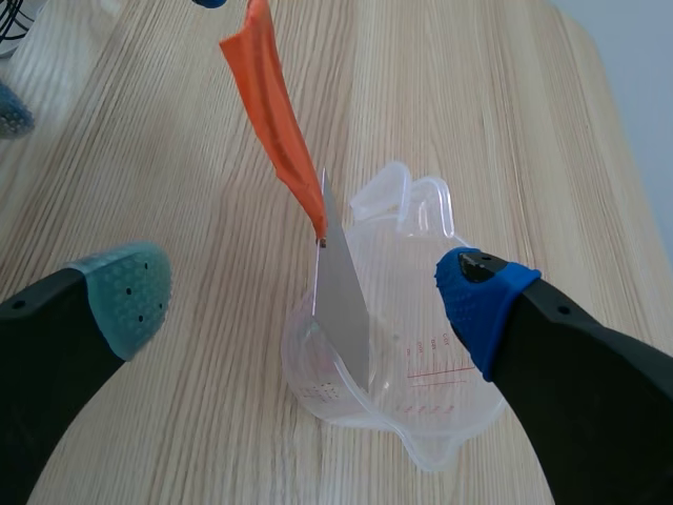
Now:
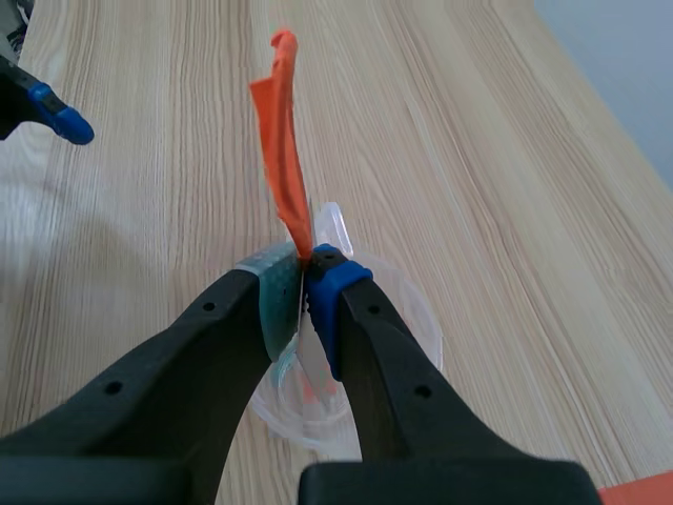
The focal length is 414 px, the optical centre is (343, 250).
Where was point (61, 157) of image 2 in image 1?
[137, 15]
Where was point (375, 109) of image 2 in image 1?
[455, 108]
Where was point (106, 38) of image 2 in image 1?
out of view
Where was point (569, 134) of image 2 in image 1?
[610, 205]
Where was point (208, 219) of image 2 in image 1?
hidden
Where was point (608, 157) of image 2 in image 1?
[636, 239]
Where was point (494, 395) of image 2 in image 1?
[496, 423]
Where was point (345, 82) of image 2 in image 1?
[434, 69]
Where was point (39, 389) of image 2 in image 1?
[47, 255]
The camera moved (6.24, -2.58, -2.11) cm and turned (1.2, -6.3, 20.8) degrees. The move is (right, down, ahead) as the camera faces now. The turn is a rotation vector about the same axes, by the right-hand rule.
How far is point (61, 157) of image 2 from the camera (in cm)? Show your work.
Match in image 1: (137, 15)
Lens distortion: small
With the camera's turn undone = (137, 15) rotated by (-1.2, 6.3, -20.8) degrees = (129, 113)
Parallax in x = 129 − 61 = 68 px
Pixels from centre = 129 − 343 = -214 px
Depth = (focal length × move right − pixels from centre × move ahead) ÷ parallax = (414 × 6.24 − (-214) × (-2.11)) ÷ 68 = (2583.36 − 451.54) ÷ 68 = 2131.82 ÷ 68 = 31.4 cm
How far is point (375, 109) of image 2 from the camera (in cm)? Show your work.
Match in image 1: (455, 108)
Lens distortion: small
With the camera's turn undone = (455, 108) rotated by (-1.2, 6.3, -20.8) degrees = (445, 74)
Parallax in x = 445 − 375 = 70 px
Pixels from centre = 445 − 343 = 102 px
Depth = (focal length × move right − pixels from centre × move ahead) ÷ parallax = (414 × 6.24 − 102 × (-2.11)) ÷ 70 = (2583.36 − (-215.22)) ÷ 70 = 2798.58 ÷ 70 = 40.0 cm
